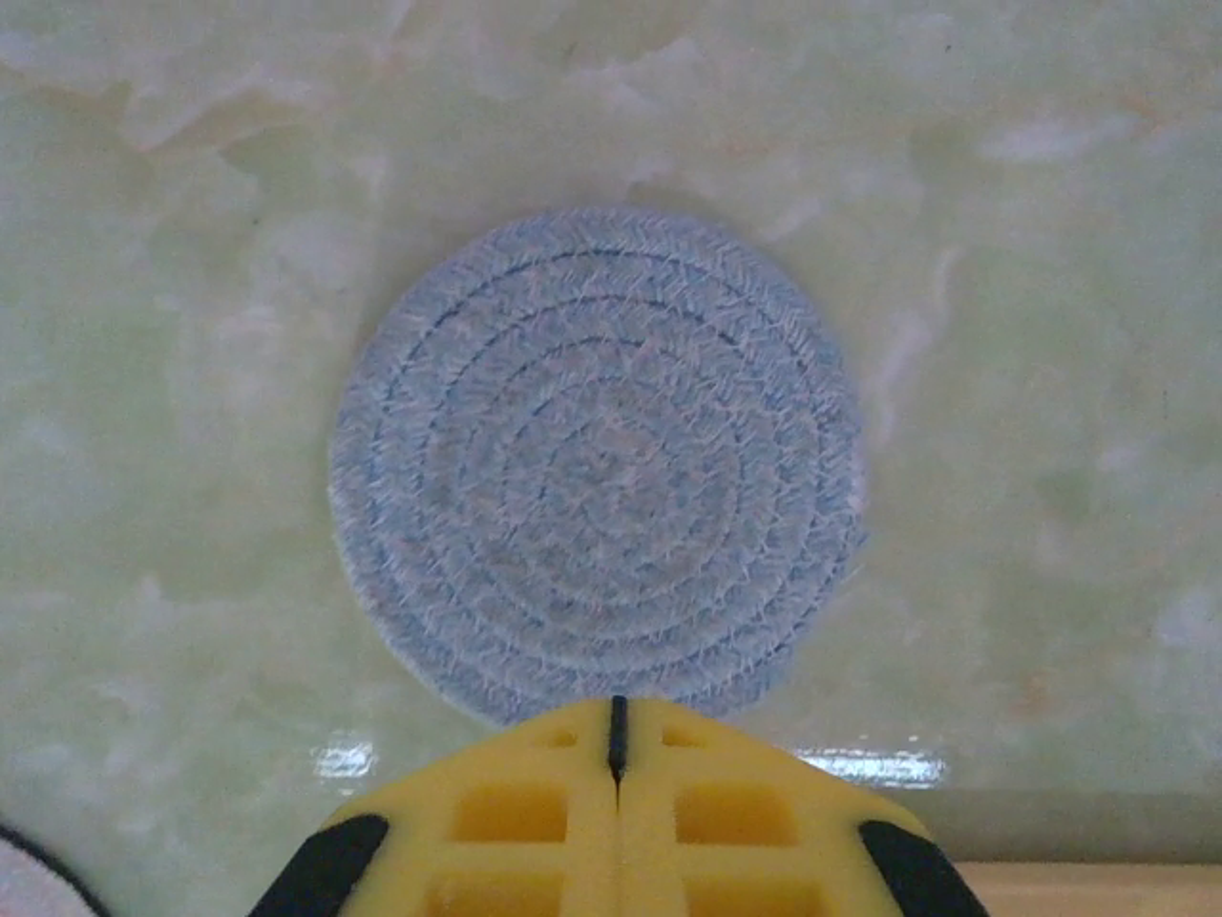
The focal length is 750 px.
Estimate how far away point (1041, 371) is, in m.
0.15
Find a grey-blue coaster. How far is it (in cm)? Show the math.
Position in the image: (600, 482)
Opposite edges: (330, 474), (860, 454)
Apparent size = √((860 - 330)² + (474 - 454)²) = 530 px
Physical size ≈ 10.4 cm
Depth = focal length × physical size / apparent size = 750 × 10.4 / 530 = 14.7 cm
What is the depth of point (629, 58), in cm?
13.3
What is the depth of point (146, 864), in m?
0.16
